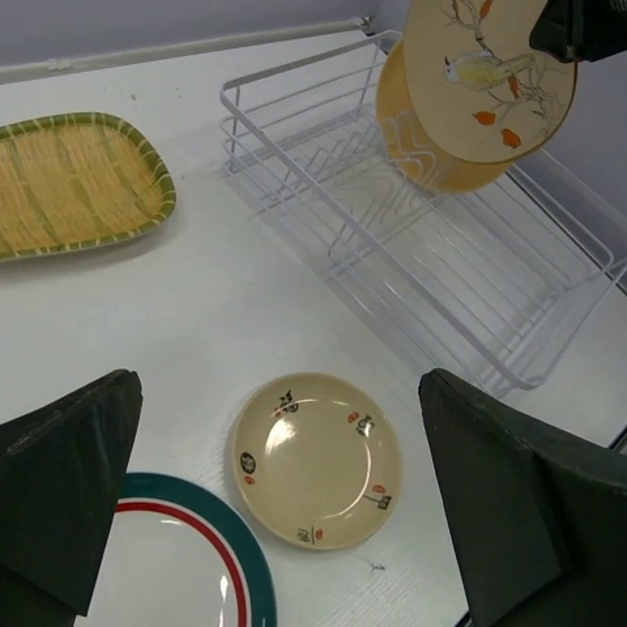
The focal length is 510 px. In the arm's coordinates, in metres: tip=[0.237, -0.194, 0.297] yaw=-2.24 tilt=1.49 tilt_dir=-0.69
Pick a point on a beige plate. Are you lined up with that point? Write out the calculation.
Beige plate: pixel (315, 463)
Spot straight below the gripper: (188, 550)
Error right in the image: about 0.100 m
Error up in the image: about 0.075 m
Image right, in the arm's axes = (cos(yaw), sin(yaw)) = (cos(-2.24), sin(-2.24)) = (-0.620, -0.784)
Image up, in the arm's axes = (-sin(yaw), cos(yaw)) = (0.784, -0.620)
Move = error right * image right + error up * image up = 0.100 * (-0.620, -0.784) + 0.075 * (0.784, -0.620) = (-0.003, -0.125) m
Target = tip + move = (0.237, -0.194) + (-0.003, -0.125) = (0.234, -0.319) m
Distance to move = sqrt((-0.003)^2 + (-0.125)^2) = 0.125 m
Lined up (within 0.02 m)? 0.125 >= 0.02, so no
